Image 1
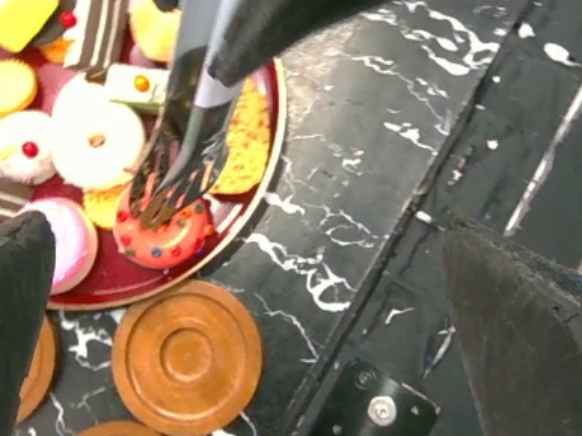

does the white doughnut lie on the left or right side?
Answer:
left
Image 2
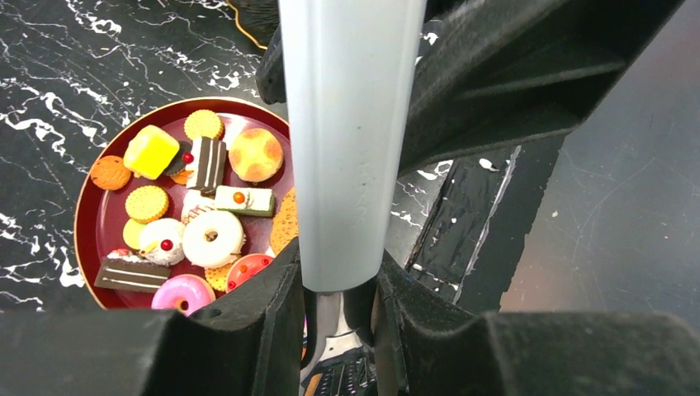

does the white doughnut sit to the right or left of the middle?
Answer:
left
